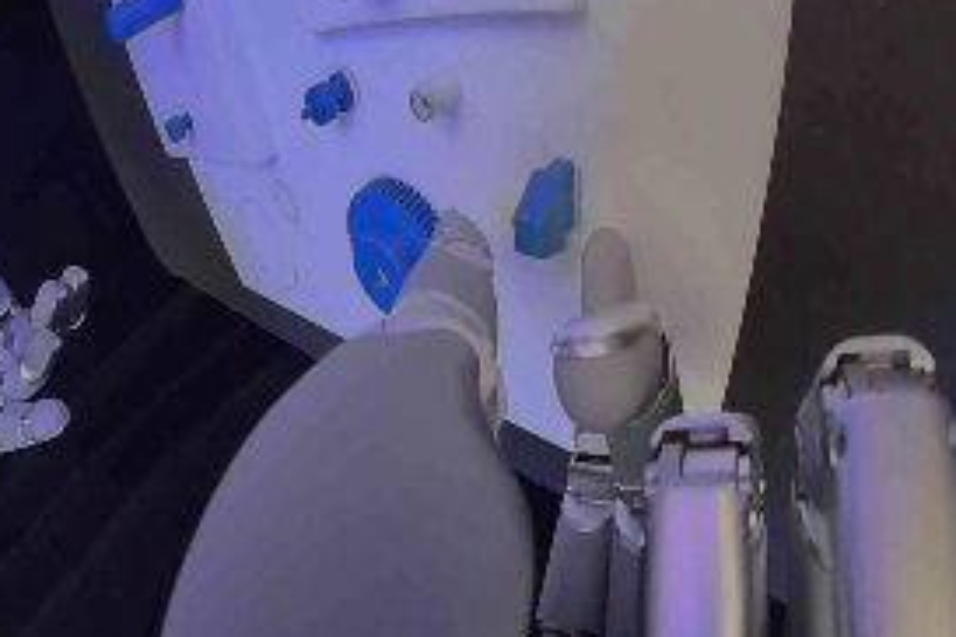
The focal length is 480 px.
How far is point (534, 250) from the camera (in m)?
0.144
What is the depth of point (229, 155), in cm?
24.4
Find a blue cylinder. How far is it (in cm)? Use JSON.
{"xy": [131, 15], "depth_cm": 15.9}
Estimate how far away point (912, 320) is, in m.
0.113
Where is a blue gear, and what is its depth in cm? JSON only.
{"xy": [390, 225], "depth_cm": 20.0}
